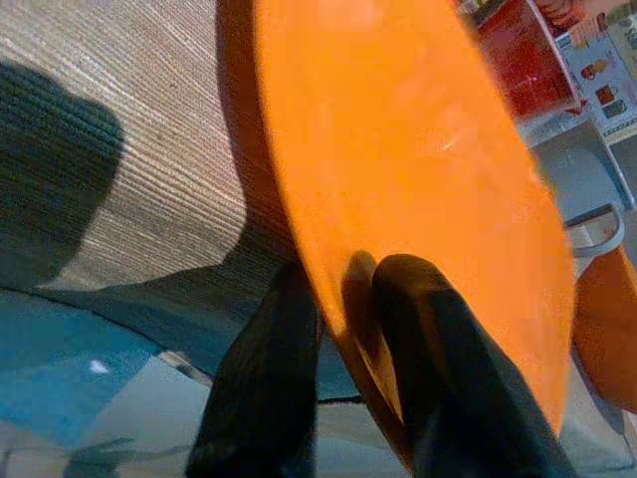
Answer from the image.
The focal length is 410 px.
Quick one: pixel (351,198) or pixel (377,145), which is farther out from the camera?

Pixel (377,145).

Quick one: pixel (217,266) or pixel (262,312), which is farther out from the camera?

Pixel (217,266).

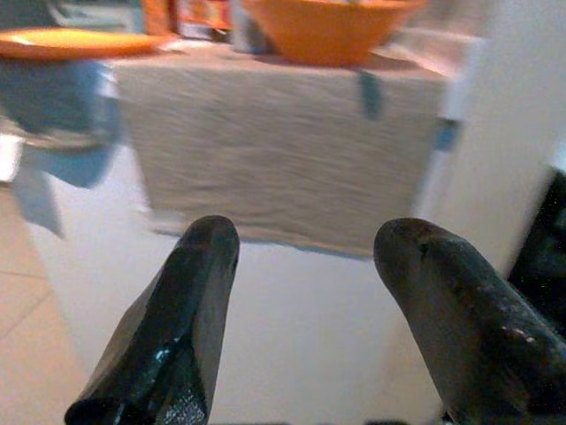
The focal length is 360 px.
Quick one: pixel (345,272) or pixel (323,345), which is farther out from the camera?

Pixel (323,345).

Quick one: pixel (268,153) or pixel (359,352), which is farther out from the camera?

Pixel (359,352).

